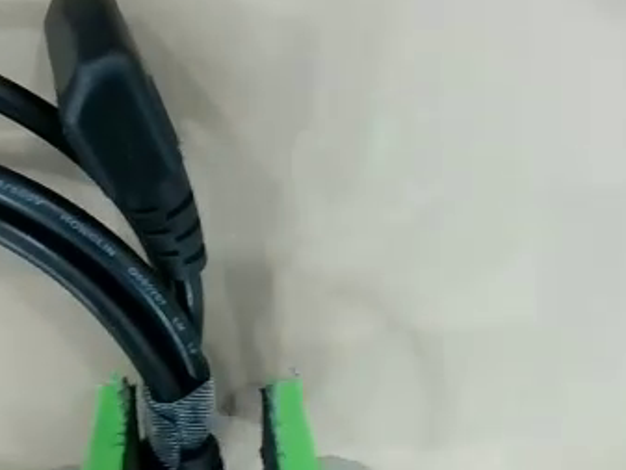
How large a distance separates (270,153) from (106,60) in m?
0.054

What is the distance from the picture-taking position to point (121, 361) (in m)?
0.157

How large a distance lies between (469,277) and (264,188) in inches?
2.18

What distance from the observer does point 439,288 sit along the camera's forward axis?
16.3cm

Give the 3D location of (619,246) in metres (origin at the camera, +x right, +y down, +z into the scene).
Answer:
(0.082, 0.003, 0.168)

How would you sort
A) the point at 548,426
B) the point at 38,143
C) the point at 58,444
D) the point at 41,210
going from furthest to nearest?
1. the point at 548,426
2. the point at 58,444
3. the point at 38,143
4. the point at 41,210

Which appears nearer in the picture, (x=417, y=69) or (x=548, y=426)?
(x=417, y=69)

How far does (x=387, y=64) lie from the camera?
14.5 centimetres

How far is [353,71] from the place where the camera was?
0.144 metres

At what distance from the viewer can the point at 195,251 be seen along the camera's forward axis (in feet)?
0.422

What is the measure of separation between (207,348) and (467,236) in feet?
0.224

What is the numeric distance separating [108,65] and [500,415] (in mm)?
139

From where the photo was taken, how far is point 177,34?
0.446 ft

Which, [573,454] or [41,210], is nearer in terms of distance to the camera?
[41,210]

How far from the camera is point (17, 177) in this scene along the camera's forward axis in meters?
0.117

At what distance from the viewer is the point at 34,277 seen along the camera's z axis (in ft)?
0.485

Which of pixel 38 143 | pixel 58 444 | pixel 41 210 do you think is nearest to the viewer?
pixel 41 210

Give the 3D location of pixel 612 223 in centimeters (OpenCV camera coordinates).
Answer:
(7.9, -0.3, 16.5)

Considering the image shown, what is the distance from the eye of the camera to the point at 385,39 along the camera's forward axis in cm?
14.3

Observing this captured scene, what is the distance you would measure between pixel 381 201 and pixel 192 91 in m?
0.049

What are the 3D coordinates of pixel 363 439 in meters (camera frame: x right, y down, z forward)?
(0.014, 0.054, 0.174)

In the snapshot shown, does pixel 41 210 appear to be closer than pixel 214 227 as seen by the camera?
Yes

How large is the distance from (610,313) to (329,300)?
80 mm
